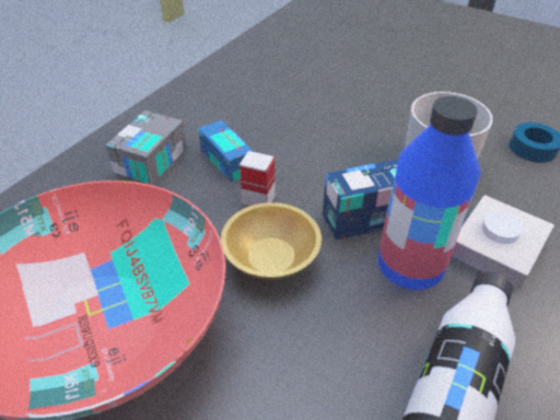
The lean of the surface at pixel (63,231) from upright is 45 degrees.
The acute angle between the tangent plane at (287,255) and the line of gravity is 90 degrees.
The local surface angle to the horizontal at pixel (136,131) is 0 degrees.
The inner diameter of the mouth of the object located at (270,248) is 8 cm.
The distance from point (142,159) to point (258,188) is 13 cm.
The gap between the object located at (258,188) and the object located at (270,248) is 2 cm.
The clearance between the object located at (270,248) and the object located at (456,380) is 11 cm.
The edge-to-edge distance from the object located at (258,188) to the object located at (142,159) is 10 cm.
